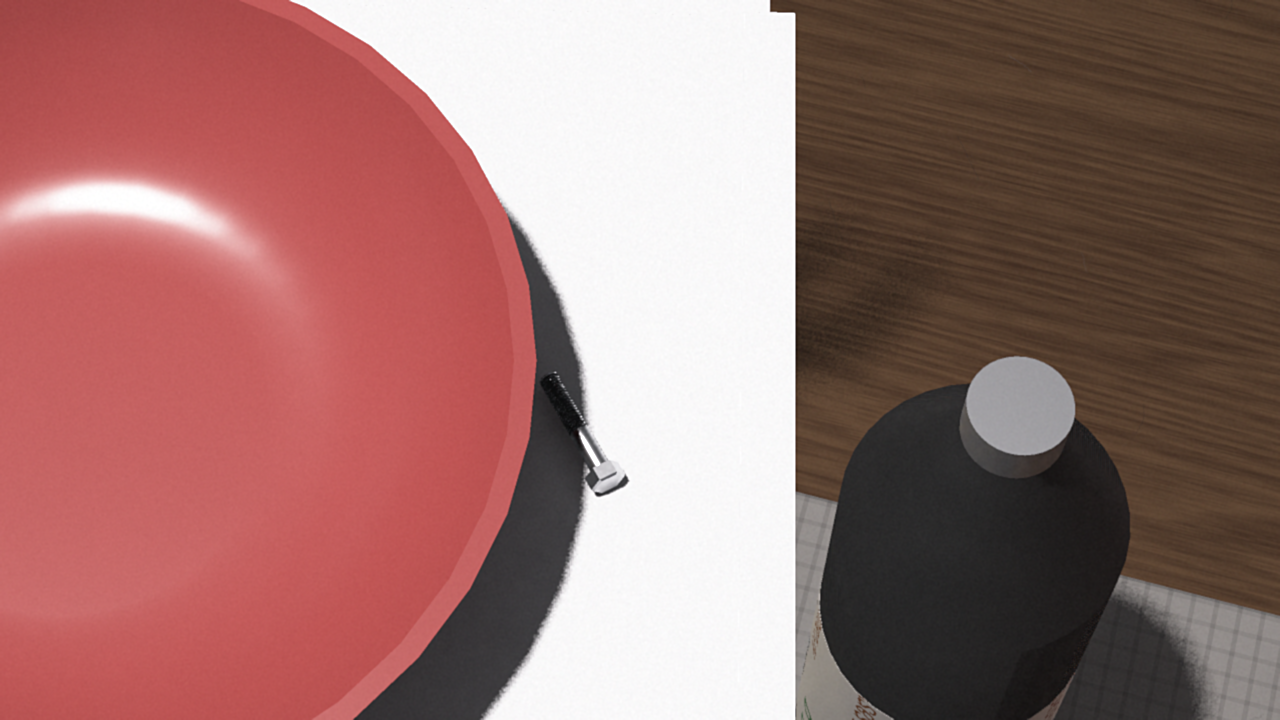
point (x=1253, y=148) camera range - 221 centimeters
the bottle at (x=967, y=556) distance to camera - 80 centimeters
sensor-to-point (x=986, y=111) distance - 222 centimeters
lens-to-bolt at (x=582, y=436) distance - 39 centimeters
point (x=1236, y=350) or point (x=750, y=426) farther away - point (x=1236, y=350)
